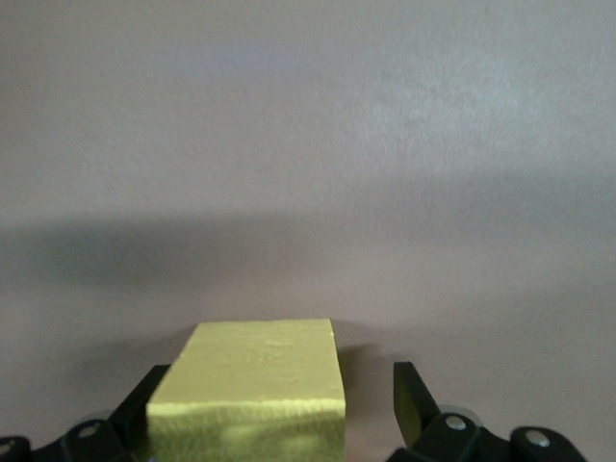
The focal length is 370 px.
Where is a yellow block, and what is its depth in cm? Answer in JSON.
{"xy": [251, 392], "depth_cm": 11.0}
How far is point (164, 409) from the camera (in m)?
0.104
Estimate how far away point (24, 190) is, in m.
0.157
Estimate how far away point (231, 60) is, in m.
0.152
